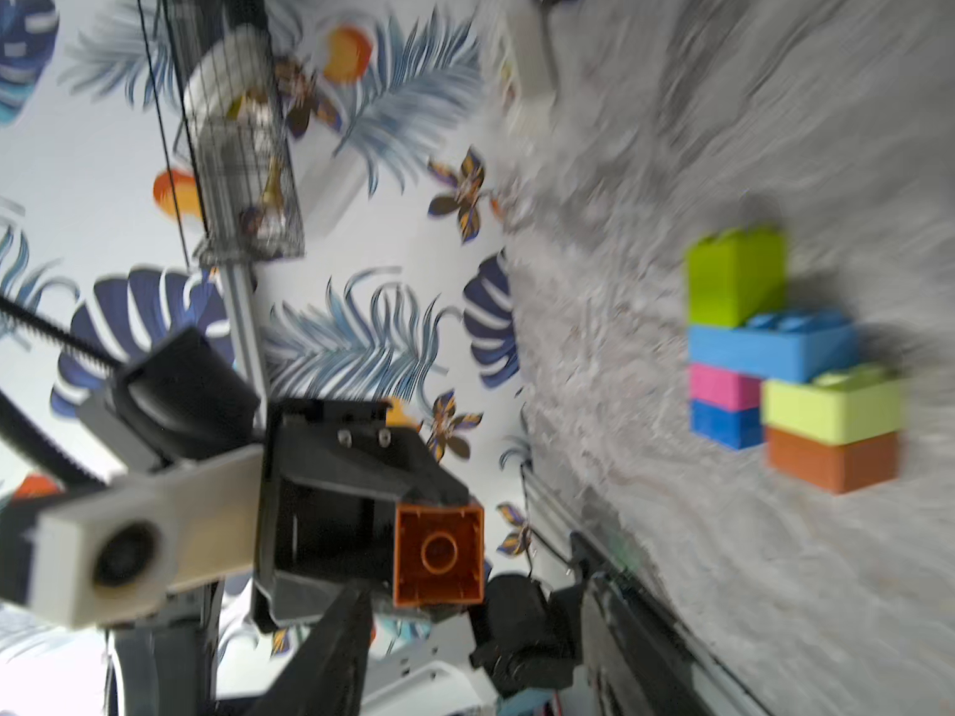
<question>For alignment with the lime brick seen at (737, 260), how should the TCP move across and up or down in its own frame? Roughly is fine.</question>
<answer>right: 12 centimetres and up: 4 centimetres</answer>
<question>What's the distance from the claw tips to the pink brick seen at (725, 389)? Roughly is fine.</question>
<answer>18 centimetres</answer>
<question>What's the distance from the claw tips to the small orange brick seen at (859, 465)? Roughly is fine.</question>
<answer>17 centimetres</answer>
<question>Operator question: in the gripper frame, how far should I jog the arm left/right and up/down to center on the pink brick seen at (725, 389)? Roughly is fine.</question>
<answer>right: 13 centimetres and down: 2 centimetres</answer>
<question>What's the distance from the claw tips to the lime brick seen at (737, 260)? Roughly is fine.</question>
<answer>19 centimetres</answer>
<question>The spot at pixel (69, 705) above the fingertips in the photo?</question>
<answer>no</answer>
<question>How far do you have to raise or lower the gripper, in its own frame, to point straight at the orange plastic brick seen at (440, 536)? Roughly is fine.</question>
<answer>down: 3 centimetres</answer>
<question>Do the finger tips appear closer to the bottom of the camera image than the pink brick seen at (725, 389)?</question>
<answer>yes</answer>
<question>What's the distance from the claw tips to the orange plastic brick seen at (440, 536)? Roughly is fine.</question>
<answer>5 centimetres</answer>
